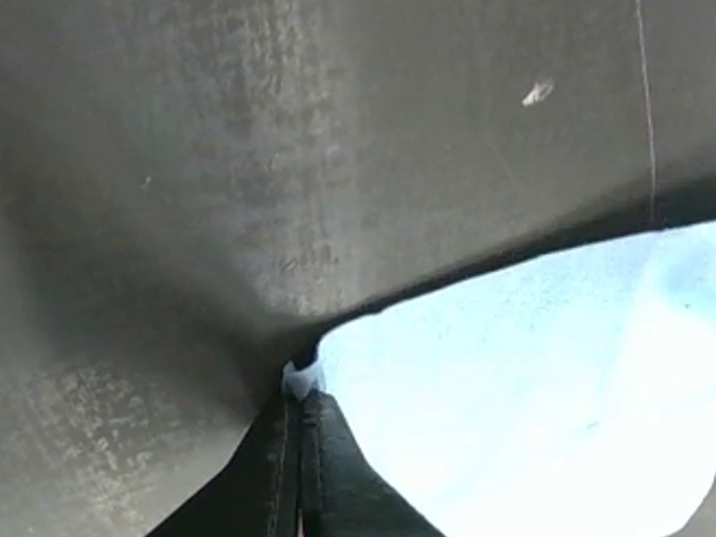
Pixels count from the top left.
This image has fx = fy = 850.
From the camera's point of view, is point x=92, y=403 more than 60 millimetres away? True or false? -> True
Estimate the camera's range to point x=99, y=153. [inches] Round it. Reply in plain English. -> The estimated depth of point x=99, y=153 from the camera is 4 inches.
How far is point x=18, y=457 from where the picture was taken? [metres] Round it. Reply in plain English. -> The z-distance from the camera to point x=18, y=457 is 0.13 metres.
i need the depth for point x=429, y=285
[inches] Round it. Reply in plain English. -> Point x=429, y=285 sits 6 inches from the camera.
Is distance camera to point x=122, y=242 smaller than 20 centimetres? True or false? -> True
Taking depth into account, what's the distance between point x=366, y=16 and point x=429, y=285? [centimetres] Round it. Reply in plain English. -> Point x=366, y=16 and point x=429, y=285 are 5 centimetres apart.
